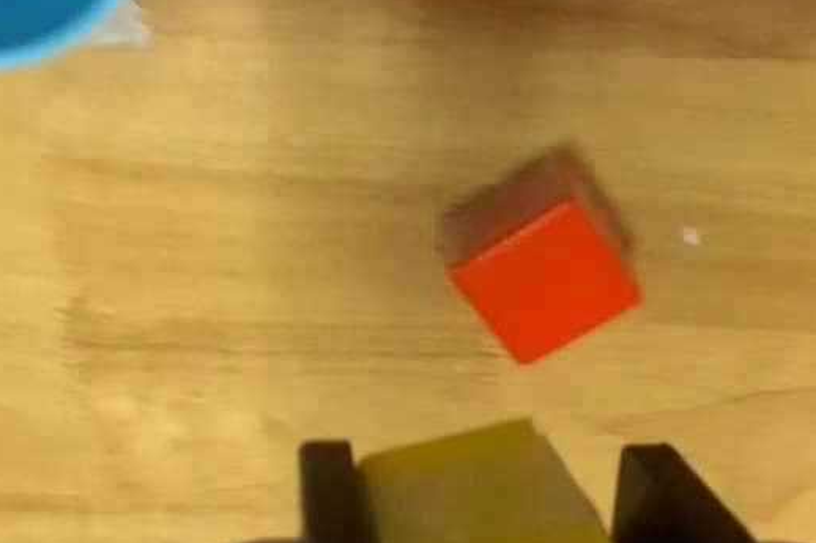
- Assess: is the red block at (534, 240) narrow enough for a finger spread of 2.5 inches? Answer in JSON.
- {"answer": true}
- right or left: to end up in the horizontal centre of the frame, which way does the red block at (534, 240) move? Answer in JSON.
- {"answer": "left"}
